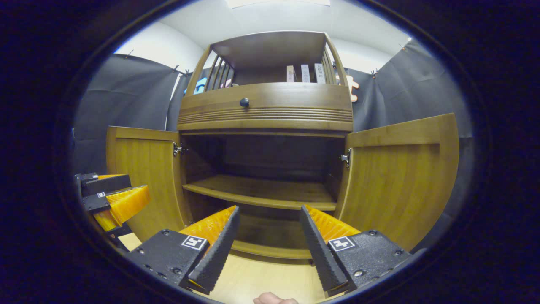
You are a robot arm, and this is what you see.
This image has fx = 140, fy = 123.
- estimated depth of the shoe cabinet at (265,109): 13 in
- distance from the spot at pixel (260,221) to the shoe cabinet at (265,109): 25 in
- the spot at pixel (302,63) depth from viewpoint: 25 in
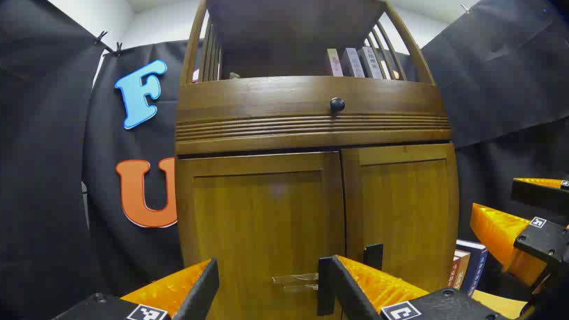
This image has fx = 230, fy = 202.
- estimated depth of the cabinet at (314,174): 13 in
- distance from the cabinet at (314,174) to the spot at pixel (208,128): 7 in
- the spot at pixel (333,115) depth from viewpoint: 14 in
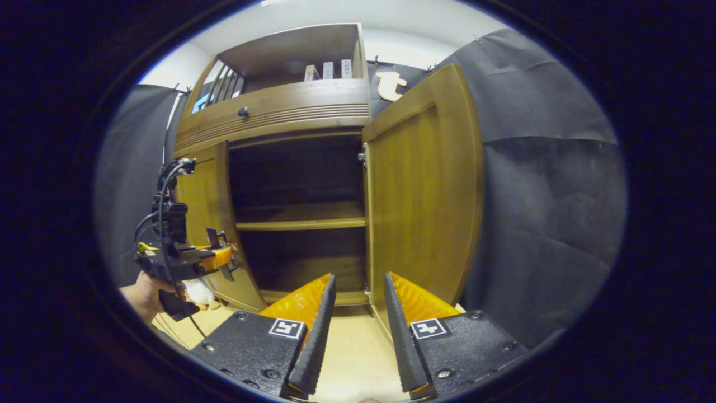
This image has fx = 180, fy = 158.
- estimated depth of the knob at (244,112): 12 in
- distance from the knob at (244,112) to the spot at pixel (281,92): 4 in
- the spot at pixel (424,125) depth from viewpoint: 6 in
